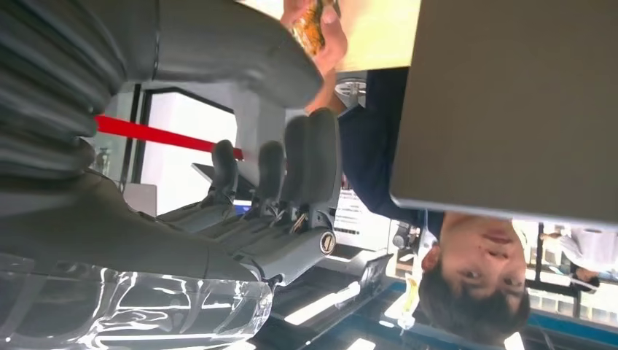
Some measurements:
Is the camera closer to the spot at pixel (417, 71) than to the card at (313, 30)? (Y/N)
Y

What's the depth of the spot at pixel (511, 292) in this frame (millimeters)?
About 460 mm from the camera.

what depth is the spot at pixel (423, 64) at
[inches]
That's 5.9 in.

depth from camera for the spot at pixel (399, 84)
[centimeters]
Its depth is about 68.2 cm.

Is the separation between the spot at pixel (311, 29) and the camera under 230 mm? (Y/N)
N

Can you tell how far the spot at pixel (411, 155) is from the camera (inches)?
About 5.3 in from the camera.

